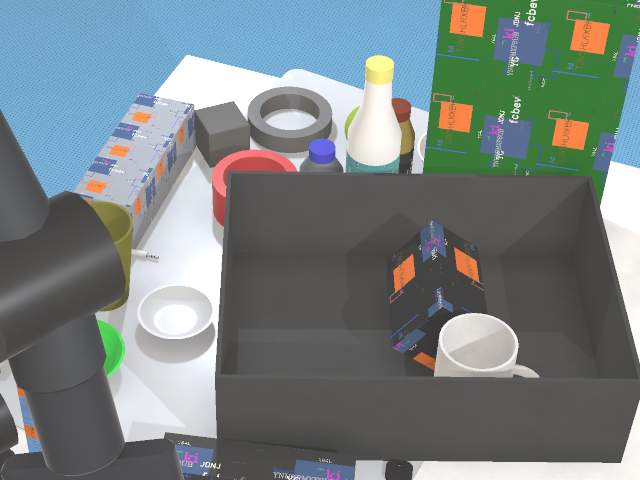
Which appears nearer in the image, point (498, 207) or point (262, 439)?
point (262, 439)

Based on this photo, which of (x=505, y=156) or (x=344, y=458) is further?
(x=505, y=156)

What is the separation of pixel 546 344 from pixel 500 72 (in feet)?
0.974

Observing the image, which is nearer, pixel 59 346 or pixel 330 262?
pixel 59 346

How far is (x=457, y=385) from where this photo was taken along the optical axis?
123.5cm

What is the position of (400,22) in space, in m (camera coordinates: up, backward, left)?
(0.554, -3.379, -0.205)

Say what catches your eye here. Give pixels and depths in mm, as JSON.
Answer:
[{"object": "box", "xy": [431, 289], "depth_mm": 1355}, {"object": "bowl", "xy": [176, 311], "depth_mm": 1446}]

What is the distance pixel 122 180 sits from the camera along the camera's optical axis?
150.6 cm

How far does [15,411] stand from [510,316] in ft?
1.765

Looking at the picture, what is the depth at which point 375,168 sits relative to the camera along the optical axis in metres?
1.469

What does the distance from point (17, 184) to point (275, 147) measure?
0.845 meters

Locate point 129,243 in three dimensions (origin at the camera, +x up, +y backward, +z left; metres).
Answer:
(-0.004, -1.400, 0.201)

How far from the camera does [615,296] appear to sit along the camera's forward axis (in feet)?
4.361

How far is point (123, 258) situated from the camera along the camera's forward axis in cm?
140.3

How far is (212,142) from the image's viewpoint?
160.8 centimetres

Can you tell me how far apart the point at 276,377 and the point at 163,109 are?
0.498 m

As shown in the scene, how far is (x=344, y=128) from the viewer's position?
1.702 m

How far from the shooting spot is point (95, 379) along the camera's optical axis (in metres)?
0.878
